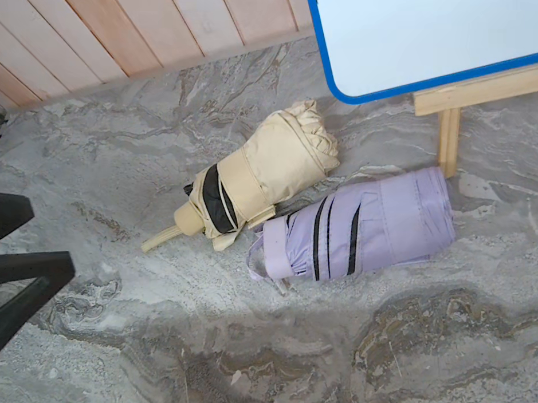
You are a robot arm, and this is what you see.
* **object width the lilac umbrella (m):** 0.067
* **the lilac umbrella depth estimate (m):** 0.299
